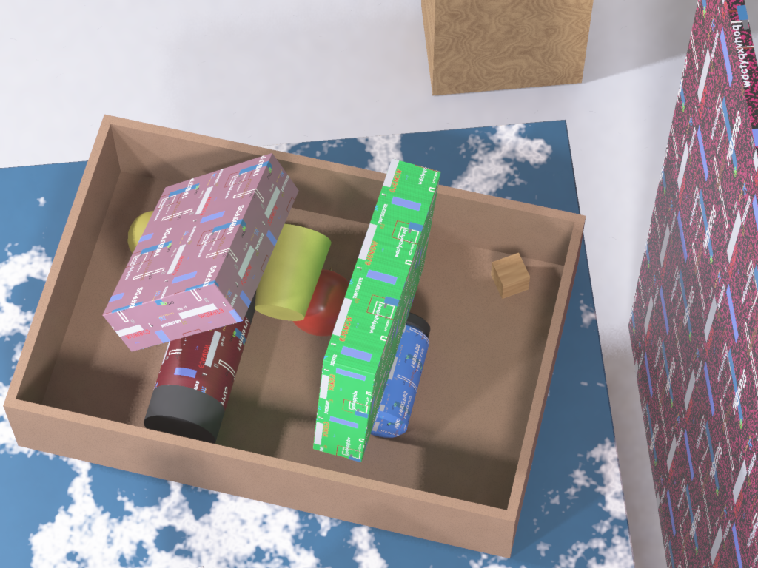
Input: how far away is the cup located at (292, 273) from the camera in this shot
Output: The cup located at (292, 273) sits 2.7 m from the camera.
Input: Given 2 m, is the spot at pixel (207, 347) nearer the camera than that?
Output: Nope.
Input: Check whether the distance from the camera to the spot at pixel (364, 299) is below 1 m.
Output: Nope.
Input: Estimate the camera's range to the box located at (202, 254).
Output: Looking through the camera, the box located at (202, 254) is about 2.6 m away.
Input: I want to know how far the block located at (510, 275) is from the camera.
Output: From where the picture was taken, the block located at (510, 275) is about 2.8 m away.
